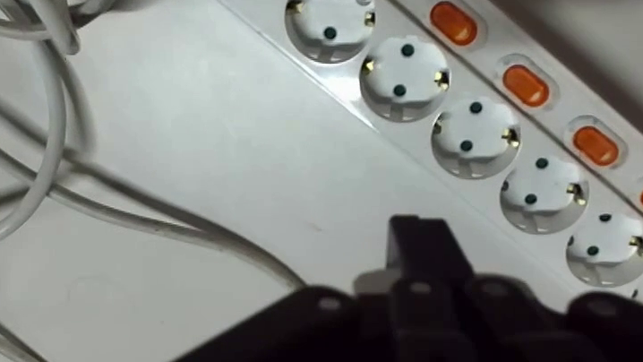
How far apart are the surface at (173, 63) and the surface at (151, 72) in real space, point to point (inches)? Around 0.5in.
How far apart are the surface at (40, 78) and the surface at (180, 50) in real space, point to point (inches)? Around 3.2in.
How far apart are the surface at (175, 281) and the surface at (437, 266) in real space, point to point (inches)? Around 11.0in.
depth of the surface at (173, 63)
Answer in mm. The surface at (173, 63) sits about 340mm away.
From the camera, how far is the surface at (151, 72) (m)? Looks like 0.343m.
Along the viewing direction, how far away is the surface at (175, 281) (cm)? 39.1cm from the camera.
